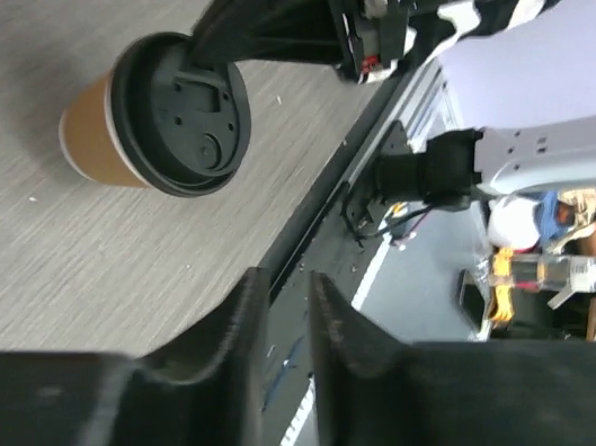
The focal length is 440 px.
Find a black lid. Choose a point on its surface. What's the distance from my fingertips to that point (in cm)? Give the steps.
Where the fingertips would meet: pixel (286, 277), depth ≈ 14.9 cm
Black lid: pixel (180, 116), depth ≈ 22.6 cm
Forward = object depth − fingertip depth = 22.6 − 14.9 = 7.7 cm
Right of the fingertips ≈ -5.6 cm
Down from the fingertips ≈ -7.3 cm
Distance = √(forward² + right² + down²) = √(7.7² + (-5.6)² + (-7.3)²) = 12.0 cm
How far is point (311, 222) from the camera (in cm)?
50.0
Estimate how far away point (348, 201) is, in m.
0.53
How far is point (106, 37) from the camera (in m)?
0.30
